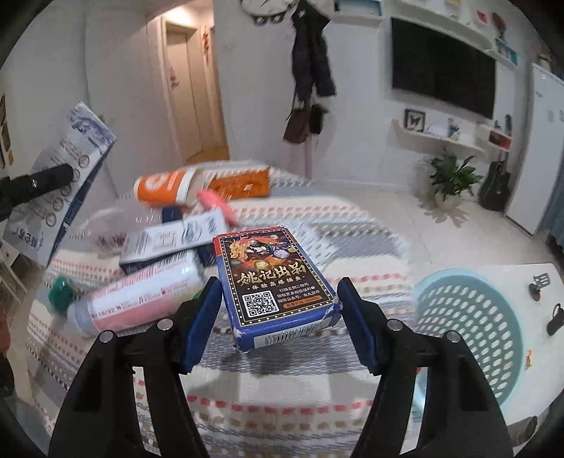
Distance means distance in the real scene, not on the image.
Kindly provide the distance between pixel (163, 157) and pixel (299, 298).
Approximately 235.0 centimetres.
what depth is pixel (376, 310) at
Approximately 8.5 centimetres.
How far into the scene is pixel (194, 292), counting from the camera?
Approximately 17.6 centimetres.
Out of pixel (299, 298) and pixel (356, 200), which is closer in?
Pixel (299, 298).
